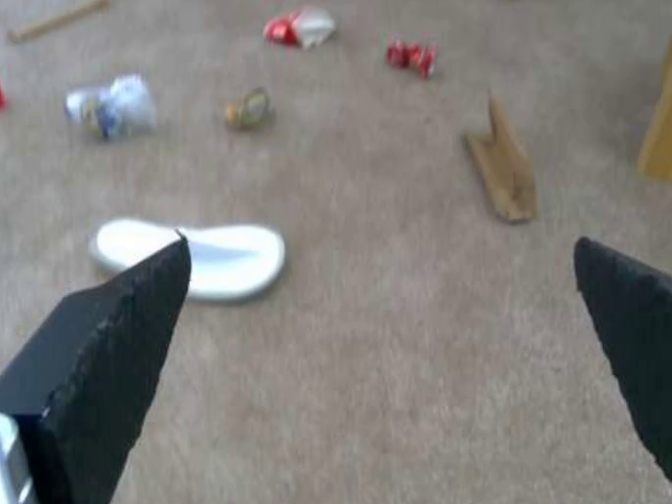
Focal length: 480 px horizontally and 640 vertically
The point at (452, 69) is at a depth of 1042 mm.
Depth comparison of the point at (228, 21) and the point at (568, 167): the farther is the point at (228, 21).
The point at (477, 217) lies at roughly 739 mm from the camera.
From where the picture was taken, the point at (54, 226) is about 718 mm away.
